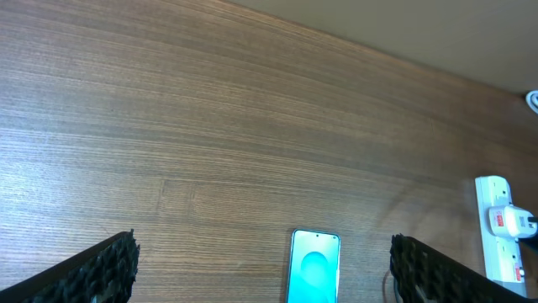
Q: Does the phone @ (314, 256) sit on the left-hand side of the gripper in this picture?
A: Nope.
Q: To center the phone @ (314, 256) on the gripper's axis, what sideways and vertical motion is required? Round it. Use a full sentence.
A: The sideways and vertical offset from the gripper's axis to the phone @ (314, 256) is 2 inches right and 8 inches down.
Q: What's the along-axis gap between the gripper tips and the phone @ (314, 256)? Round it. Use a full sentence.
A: Moving straight along its axis, the tool tip reaches the level of the phone @ (314, 256) after 8 inches.
